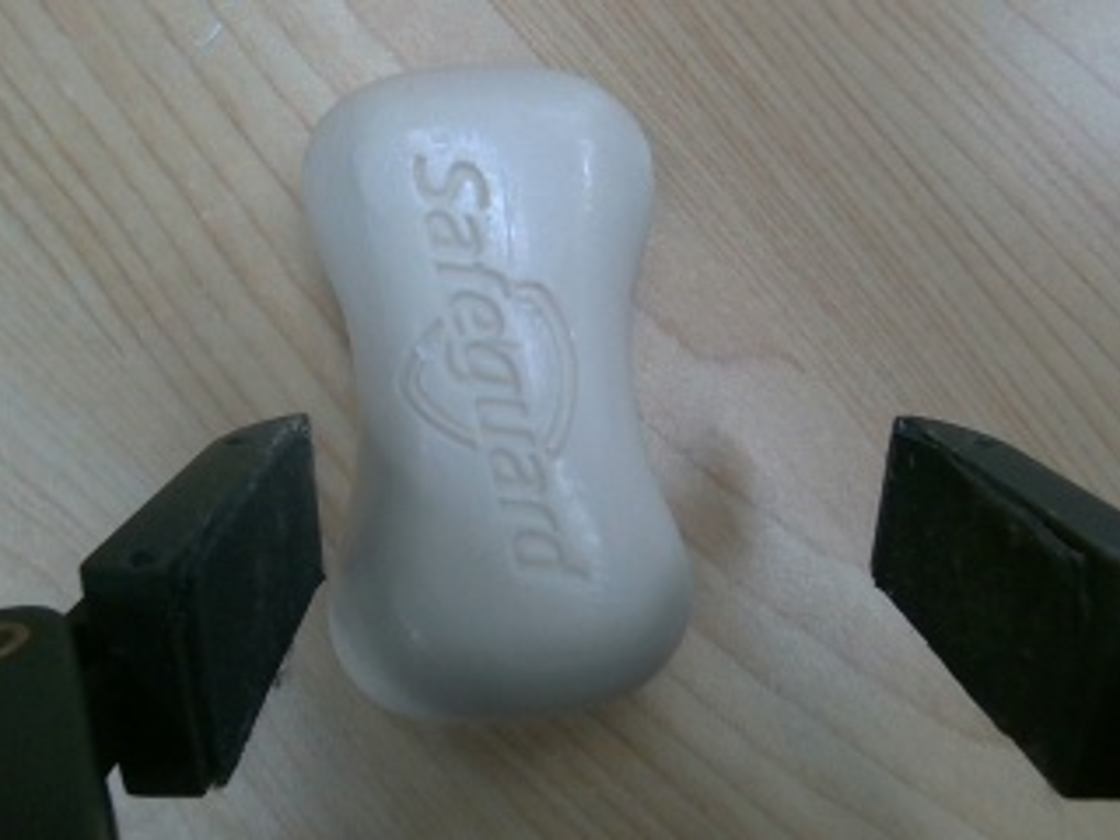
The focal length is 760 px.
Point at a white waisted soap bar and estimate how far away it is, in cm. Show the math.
Pixel: (509, 582)
Edge pixels: (476, 67), (518, 713)
Span in the image = √((518 − 476)² + (713 − 67)²) = 647 px
Real span ≈ 8.7 cm
Depth = focal length × real span / span in the image = 760 × 8.7 / 647 = 10.2 cm
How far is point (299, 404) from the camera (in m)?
0.125
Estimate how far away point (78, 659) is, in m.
0.064
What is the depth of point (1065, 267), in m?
0.135
